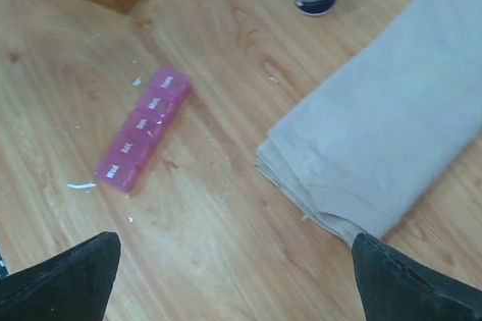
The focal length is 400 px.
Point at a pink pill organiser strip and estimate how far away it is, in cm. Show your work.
Position in the image: (145, 127)
Opposite edges: (110, 183), (179, 72)
Span in the image = sqrt((179 - 110)^2 + (183 - 72)^2) = 131 px
Real span ≈ 14.1 cm
Distance = focal length * real span / span in the image = 400 * 14.1 / 131 = 43.1 cm
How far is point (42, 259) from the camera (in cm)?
41.1
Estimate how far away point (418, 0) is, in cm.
42.7
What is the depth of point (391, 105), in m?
0.392
